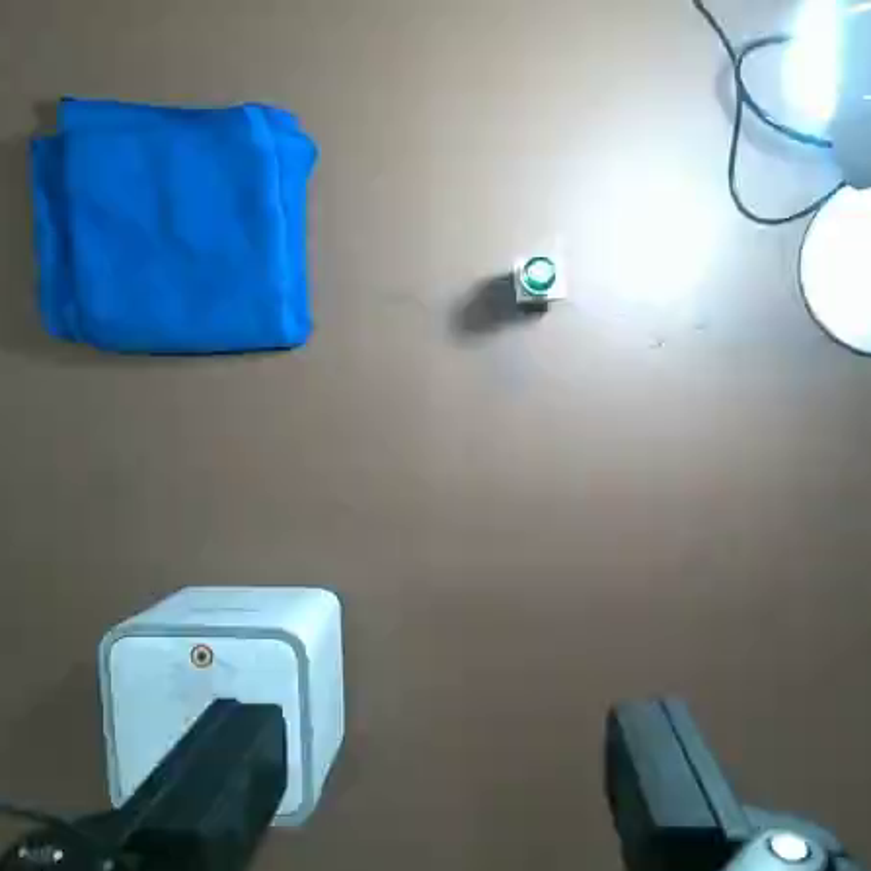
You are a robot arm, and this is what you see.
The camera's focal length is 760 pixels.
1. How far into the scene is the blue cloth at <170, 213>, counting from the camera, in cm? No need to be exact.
56 cm
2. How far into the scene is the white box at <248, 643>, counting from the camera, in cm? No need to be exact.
52 cm
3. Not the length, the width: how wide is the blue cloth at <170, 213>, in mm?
207 mm
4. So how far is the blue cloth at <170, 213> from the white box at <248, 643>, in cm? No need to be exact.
32 cm
